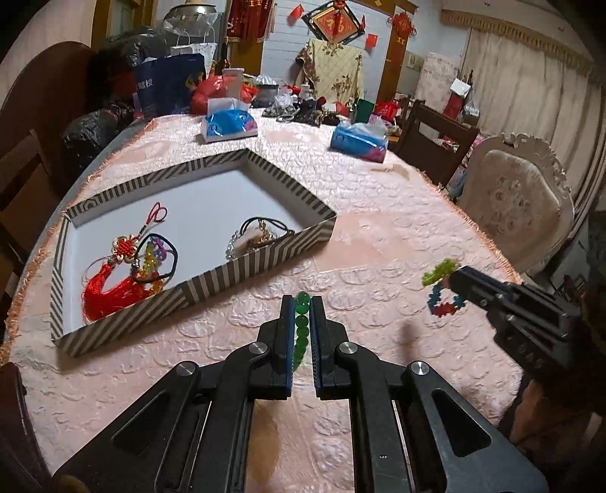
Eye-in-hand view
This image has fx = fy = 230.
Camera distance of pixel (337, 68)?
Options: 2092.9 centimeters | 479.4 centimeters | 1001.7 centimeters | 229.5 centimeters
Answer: 229.5 centimeters
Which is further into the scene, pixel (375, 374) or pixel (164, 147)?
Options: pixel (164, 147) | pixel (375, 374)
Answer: pixel (164, 147)
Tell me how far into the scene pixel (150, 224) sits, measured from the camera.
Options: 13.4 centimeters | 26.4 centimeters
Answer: 26.4 centimeters
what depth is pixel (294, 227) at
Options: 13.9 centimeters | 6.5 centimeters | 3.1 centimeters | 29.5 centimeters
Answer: 29.5 centimeters
